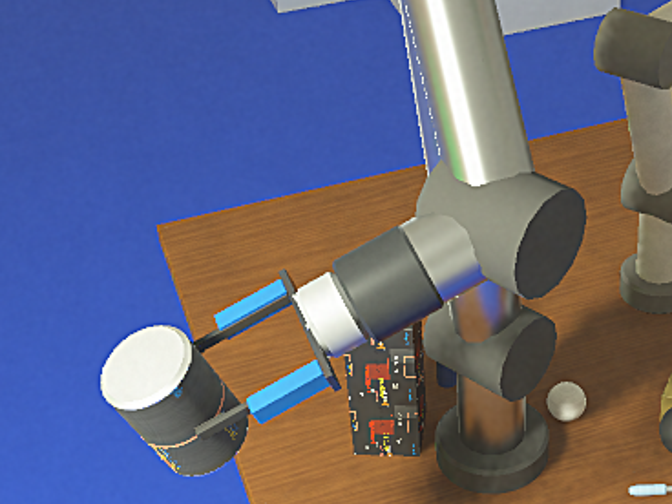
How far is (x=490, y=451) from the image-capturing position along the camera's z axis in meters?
1.496

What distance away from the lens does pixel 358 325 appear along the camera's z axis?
1.104 metres

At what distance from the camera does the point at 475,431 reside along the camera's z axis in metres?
1.486

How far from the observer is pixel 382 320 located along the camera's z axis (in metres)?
1.098

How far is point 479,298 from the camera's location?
4.468 feet
